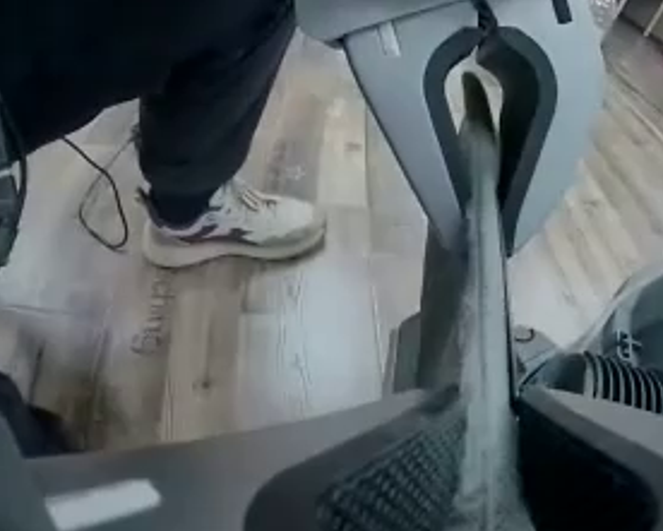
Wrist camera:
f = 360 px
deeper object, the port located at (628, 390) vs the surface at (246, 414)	The surface at (246, 414).
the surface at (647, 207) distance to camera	0.80 m.
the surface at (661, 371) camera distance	0.13 m.
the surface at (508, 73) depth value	0.13 m.
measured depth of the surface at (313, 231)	0.61 m.
